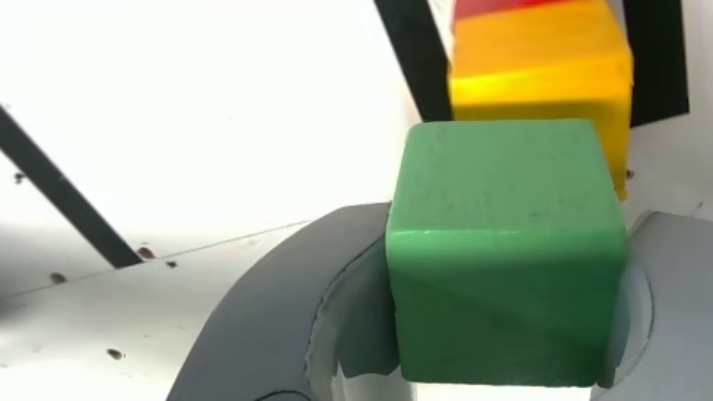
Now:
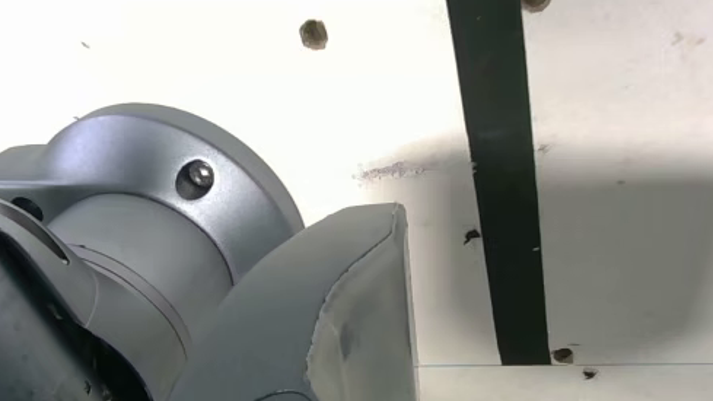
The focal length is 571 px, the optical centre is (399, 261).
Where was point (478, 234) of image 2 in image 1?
[22, 174]
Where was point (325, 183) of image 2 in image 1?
out of view
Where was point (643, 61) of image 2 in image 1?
[11, 31]
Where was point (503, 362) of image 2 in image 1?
[115, 266]
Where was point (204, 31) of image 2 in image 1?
out of view
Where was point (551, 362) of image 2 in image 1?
[143, 260]
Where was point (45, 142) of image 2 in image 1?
out of view
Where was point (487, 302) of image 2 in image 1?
[68, 223]
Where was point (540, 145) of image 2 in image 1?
[3, 103]
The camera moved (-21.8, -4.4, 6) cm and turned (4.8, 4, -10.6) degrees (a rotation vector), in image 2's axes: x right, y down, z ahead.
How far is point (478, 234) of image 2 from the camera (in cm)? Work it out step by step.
Same point in image 1: (22, 174)
Lens distortion: small
Without the rotation = (22, 174) rotated by (-4.8, -4, 10.6) degrees = (-12, 145)
Shift in x = -12 - 478 = -490 px
Pixels from centre = -12 - 399 = -411 px
Depth = (focal length * move right - pixels from centre * move ahead) / shift = (571 * (-21.8) - (-411) * 6) / (-490) = (-12447.8 - (-2466)) / (-490) = -9981.8 / (-490) = 20.4 cm
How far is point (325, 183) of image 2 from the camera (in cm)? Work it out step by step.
Same point in image 1: out of view, so can't triangulate
Depth by eye: about 19.9 cm
